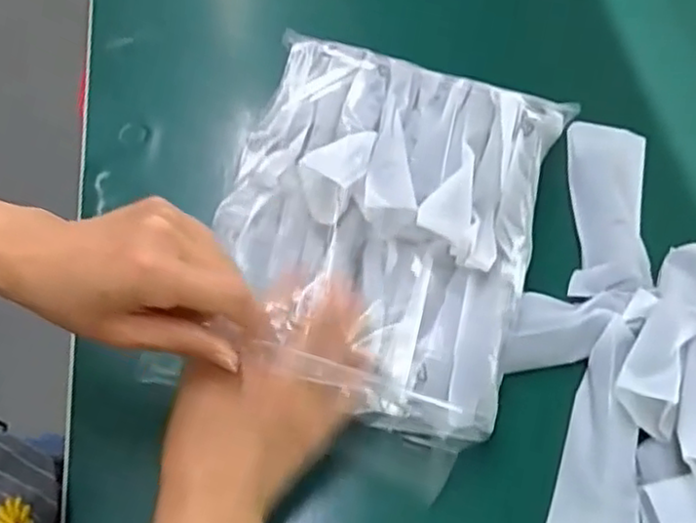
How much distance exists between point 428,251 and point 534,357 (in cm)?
9.8

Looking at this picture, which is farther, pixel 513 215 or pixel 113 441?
pixel 113 441

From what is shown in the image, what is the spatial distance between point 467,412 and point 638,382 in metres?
0.101

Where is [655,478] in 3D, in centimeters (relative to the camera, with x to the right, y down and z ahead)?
(18.3, 12.9, 40.5)

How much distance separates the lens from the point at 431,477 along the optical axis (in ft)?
1.385

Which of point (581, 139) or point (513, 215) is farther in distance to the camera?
point (581, 139)

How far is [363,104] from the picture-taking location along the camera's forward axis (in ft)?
1.550

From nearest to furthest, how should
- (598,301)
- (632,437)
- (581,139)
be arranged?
(632,437)
(598,301)
(581,139)

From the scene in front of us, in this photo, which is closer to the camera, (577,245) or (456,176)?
(456,176)

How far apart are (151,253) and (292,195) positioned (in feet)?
0.561

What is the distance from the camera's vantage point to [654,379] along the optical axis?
1.306 feet

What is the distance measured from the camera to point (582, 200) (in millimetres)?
498

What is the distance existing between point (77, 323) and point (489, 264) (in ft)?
0.790

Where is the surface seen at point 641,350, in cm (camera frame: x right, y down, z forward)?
(18.1, 5.5, 41.9)

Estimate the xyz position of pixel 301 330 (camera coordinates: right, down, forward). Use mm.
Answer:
(-25, 37, 366)

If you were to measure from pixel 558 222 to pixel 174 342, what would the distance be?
303 millimetres

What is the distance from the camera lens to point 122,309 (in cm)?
31.6

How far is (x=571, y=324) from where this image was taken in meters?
0.439

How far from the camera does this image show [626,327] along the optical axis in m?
0.440

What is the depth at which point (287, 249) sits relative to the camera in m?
0.478

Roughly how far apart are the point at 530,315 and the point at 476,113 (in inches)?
5.61

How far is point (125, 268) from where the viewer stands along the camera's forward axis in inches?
12.12

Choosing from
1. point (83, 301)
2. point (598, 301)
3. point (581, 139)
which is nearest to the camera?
point (83, 301)
